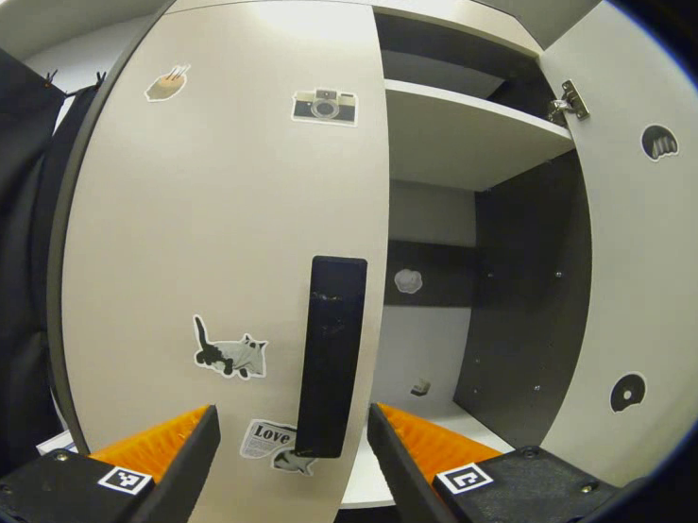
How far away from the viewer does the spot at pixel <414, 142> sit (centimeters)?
35.5 cm
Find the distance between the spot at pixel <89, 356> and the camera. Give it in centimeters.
16.3 cm
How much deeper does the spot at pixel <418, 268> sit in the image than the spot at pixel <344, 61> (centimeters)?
28.8 cm
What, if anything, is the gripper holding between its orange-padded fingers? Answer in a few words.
Nothing
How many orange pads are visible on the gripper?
There are two orange pads.
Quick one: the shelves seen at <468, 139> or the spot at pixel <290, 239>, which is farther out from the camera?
The shelves seen at <468, 139>
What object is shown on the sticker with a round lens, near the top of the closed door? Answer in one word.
Camera
